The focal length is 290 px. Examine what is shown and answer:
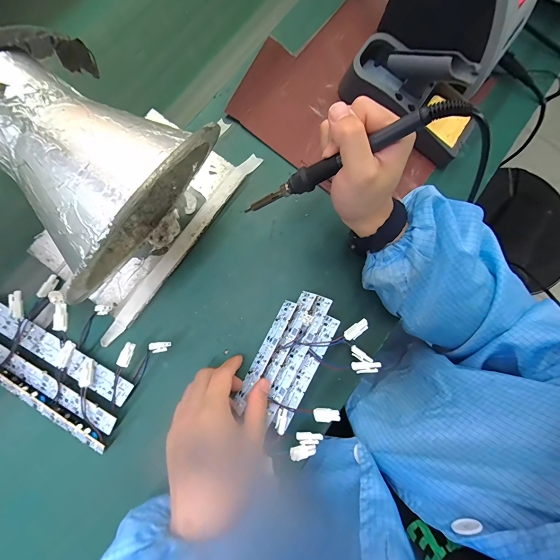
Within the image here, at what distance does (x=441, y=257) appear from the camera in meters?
0.277

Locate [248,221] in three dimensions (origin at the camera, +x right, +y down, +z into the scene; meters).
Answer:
(-0.038, -0.070, 0.344)

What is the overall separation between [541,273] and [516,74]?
0.619 metres

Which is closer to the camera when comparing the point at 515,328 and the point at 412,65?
the point at 515,328

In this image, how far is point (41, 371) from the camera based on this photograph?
0.959 feet

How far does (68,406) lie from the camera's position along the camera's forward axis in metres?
0.293

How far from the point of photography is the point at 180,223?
337mm

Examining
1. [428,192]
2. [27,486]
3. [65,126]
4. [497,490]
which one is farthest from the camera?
[27,486]

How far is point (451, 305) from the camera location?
0.292 metres

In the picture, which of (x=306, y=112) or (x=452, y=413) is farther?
(x=306, y=112)

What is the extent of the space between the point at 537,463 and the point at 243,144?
0.416m

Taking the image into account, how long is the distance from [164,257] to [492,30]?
443 millimetres

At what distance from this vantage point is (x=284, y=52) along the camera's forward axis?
0.378 meters

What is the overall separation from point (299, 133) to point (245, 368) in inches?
11.56

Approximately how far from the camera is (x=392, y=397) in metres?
0.356

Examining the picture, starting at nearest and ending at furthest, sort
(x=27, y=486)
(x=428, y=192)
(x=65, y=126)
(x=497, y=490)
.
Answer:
(x=65, y=126), (x=497, y=490), (x=428, y=192), (x=27, y=486)

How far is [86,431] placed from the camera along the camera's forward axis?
0.287 m

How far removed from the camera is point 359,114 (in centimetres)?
21.8

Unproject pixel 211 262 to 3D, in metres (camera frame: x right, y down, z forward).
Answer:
(-0.080, -0.021, 0.336)

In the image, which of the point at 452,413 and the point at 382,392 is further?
the point at 382,392

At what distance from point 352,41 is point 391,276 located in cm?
32.4

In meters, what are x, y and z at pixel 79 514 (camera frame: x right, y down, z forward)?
(-0.222, 0.260, 0.322)

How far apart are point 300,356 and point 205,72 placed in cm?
38.0
